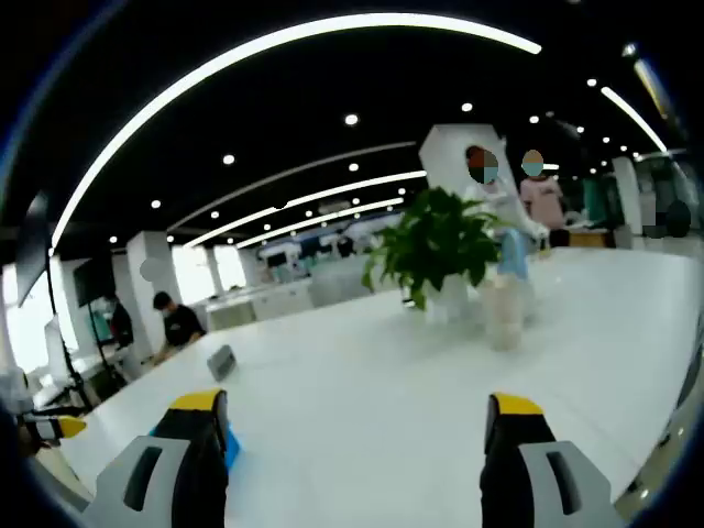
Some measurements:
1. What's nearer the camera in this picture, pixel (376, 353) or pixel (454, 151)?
Pixel (376, 353)
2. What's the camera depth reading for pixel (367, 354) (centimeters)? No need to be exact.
39 centimetres
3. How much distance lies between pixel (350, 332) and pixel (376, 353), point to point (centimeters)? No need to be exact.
10 centimetres
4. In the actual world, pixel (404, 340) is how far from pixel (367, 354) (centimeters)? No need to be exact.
7 centimetres
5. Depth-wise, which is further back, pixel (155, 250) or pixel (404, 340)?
Pixel (155, 250)
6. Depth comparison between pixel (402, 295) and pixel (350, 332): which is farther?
Pixel (402, 295)
